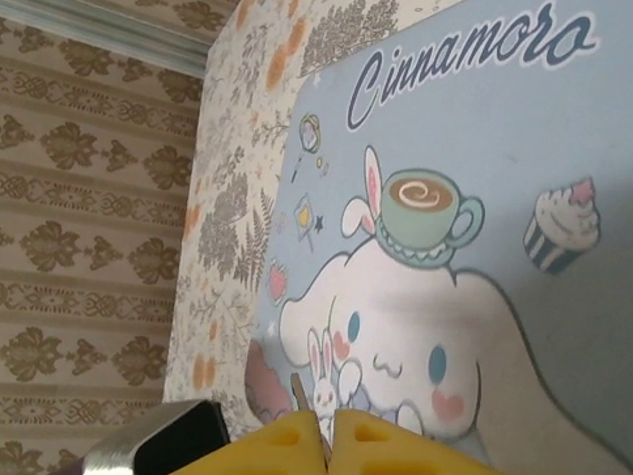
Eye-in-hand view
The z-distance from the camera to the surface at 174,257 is 29.7 in.
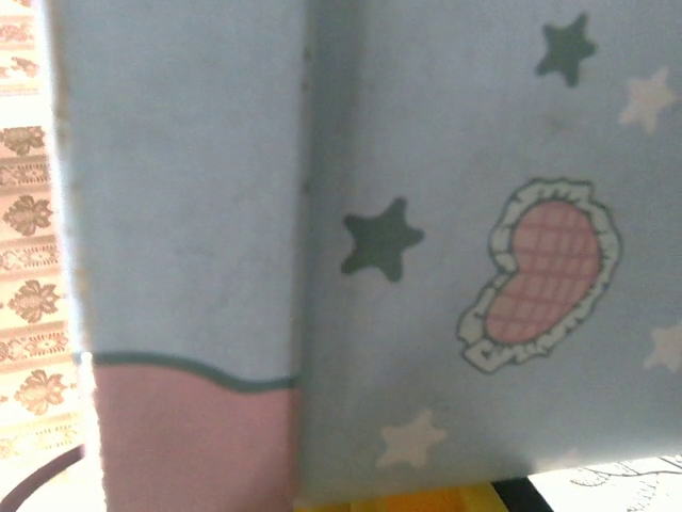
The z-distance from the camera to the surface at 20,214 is 26.6 in.
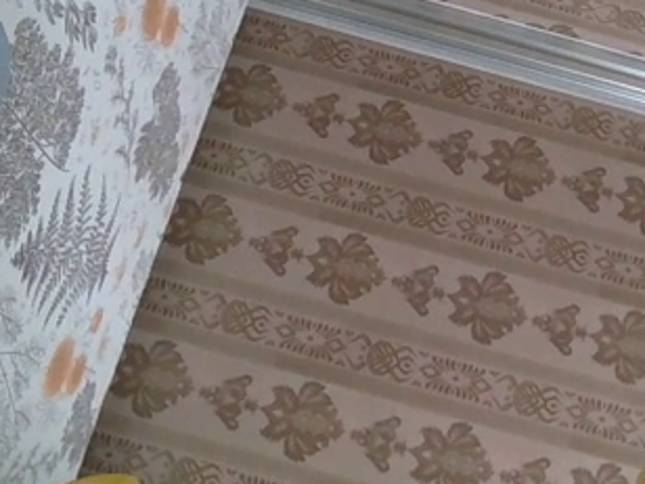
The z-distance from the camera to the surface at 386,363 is 28.7 in.
